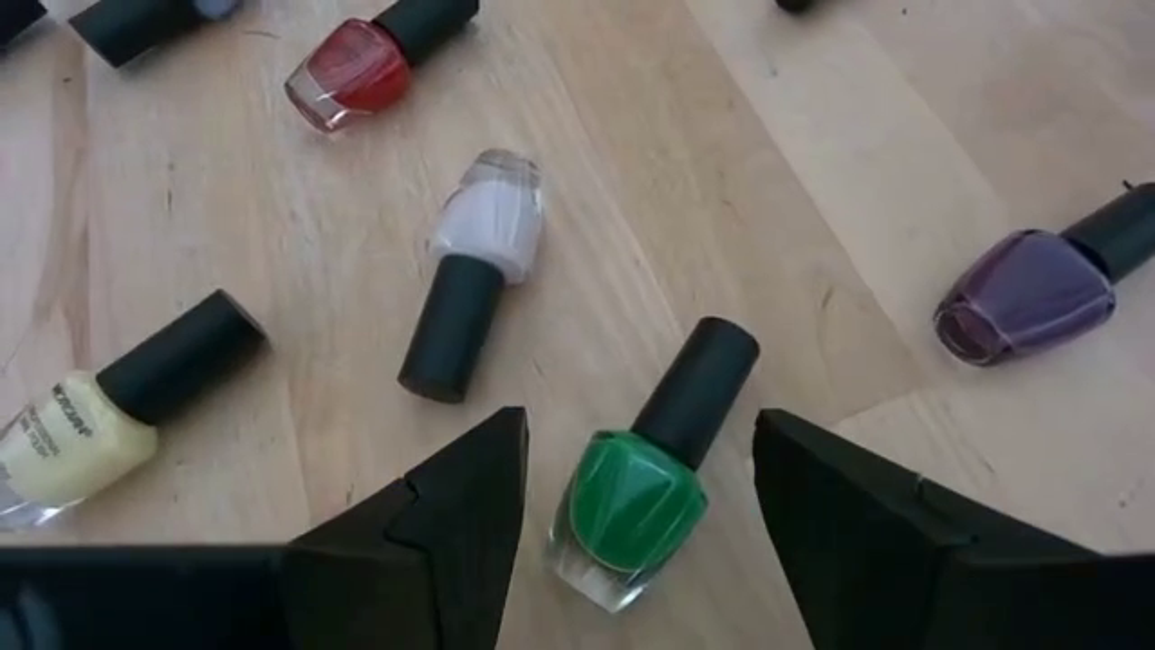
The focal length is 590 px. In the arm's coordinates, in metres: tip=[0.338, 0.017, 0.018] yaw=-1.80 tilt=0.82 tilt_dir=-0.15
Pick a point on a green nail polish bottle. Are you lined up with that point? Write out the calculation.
Green nail polish bottle: pixel (643, 473)
Going straight down, the gripper lands at: (636, 434)
Error right in the picture: about 0.001 m
Error up in the picture: about -0.008 m
Picture right, in the arm's axes = (cos(yaw), sin(yaw)) = (cos(-1.80), sin(-1.80)) = (-0.227, -0.974)
Picture up, in the arm's axes = (-sin(yaw), cos(yaw)) = (0.974, -0.227)
Move = error right * picture right + error up * picture up = 0.001 * (-0.227, -0.974) + (-0.008) * (0.974, -0.227) = (-0.008, 0.001) m
New position = tip + move = (0.338, 0.017) + (-0.008, 0.001) = (0.330, 0.018) m
Length of the move = sqrt((-0.008)^2 + 0.001^2) = 0.008 m
Lined up (within 0.02 m)? 0.008 < 0.02, so yes
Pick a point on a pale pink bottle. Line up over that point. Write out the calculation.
Pale pink bottle: pixel (473, 268)
Going straight down, the gripper lands at: (636, 434)
Error right in the picture: about -0.035 m
Error up in the picture: about 0.040 m
Picture right, in the arm's axes = (cos(yaw), sin(yaw)) = (cos(-1.80), sin(-1.80)) = (-0.227, -0.974)
Picture up, in the arm's axes = (-sin(yaw), cos(yaw)) = (0.974, -0.227)
Move = error right * picture right + error up * picture up = -0.035 * (-0.227, -0.974) + 0.040 * (0.974, -0.227) = (0.047, 0.025) m
New position = tip + move = (0.338, 0.017) + (0.047, 0.025) = (0.385, 0.042) m
Length of the move = sqrt(0.047^2 + 0.025^2) = 0.053 m
Lined up before the move (within 0.02 m)? 0.053 >= 0.02, so no
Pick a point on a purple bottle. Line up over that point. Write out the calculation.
Purple bottle: pixel (1045, 286)
Going straight down, the gripper lands at: (636, 434)
Error right in the picture: about 0.090 m
Error up in the picture: about 0.032 m
Picture right, in the arm's axes = (cos(yaw), sin(yaw)) = (cos(-1.80), sin(-1.80)) = (-0.227, -0.974)
Picture up, in the arm's axes = (-sin(yaw), cos(yaw)) = (0.974, -0.227)
Move = error right * picture right + error up * picture up = 0.090 * (-0.227, -0.974) + 0.032 * (0.974, -0.227) = (0.011, -0.095) m
New position = tip + move = (0.338, 0.017) + (0.011, -0.095) = (0.349, -0.078) m
Length of the move = sqrt(0.011^2 + (-0.095)^2) = 0.096 m
Lined up before the move (within 0.02 m)? 0.096 >= 0.02, so no
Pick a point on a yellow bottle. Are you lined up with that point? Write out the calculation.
Yellow bottle: pixel (118, 407)
Going straight down, the gripper lands at: (636, 434)
Error right in the picture: about -0.111 m
Error up in the picture: about 0.009 m
Picture right, in the arm's axes = (cos(yaw), sin(yaw)) = (cos(-1.80), sin(-1.80)) = (-0.227, -0.974)
Picture up, in the arm's axes = (-sin(yaw), cos(yaw)) = (0.974, -0.227)
Move = error right * picture right + error up * picture up = -0.111 * (-0.227, -0.974) + 0.009 * (0.974, -0.227) = (0.034, 0.106) m
New position = tip + move = (0.338, 0.017) + (0.034, 0.106) = (0.372, 0.123) m
Length of the move = sqrt(0.034^2 + 0.106^2) = 0.111 m
Lined up (within 0.02 m)? 0.111 >= 0.02, so no
